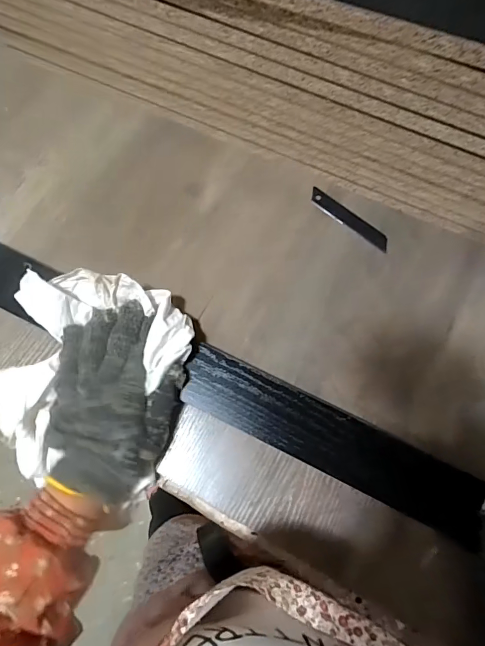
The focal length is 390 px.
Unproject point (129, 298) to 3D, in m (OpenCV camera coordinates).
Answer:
(-0.103, -0.022, 0.360)

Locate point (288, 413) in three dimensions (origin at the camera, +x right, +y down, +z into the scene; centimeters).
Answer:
(4.1, 8.1, 35.3)

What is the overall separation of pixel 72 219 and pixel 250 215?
18.5 cm

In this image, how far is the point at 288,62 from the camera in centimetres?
31.7

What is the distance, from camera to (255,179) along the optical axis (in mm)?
423

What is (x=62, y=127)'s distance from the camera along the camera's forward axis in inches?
17.31

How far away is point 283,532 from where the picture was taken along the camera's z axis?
338 millimetres

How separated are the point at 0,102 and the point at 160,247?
0.838 feet

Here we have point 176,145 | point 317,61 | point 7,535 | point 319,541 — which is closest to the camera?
point 7,535

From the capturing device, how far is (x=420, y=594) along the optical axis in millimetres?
323

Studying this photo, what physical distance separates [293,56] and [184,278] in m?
0.209

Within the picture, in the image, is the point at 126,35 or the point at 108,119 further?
the point at 108,119

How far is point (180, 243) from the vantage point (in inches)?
15.82

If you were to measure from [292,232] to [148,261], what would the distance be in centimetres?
15.1

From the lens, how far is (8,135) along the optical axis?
43.2 centimetres

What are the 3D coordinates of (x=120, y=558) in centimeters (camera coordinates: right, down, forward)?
(-32.7, 63.3, 106.1)

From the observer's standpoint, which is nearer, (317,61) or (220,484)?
(317,61)

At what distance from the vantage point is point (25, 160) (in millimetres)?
427

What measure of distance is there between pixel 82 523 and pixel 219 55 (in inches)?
15.36

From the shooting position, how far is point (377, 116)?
1.066 ft

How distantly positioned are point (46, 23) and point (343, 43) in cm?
29.7

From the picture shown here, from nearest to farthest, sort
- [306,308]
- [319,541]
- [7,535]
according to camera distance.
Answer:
[7,535]
[319,541]
[306,308]
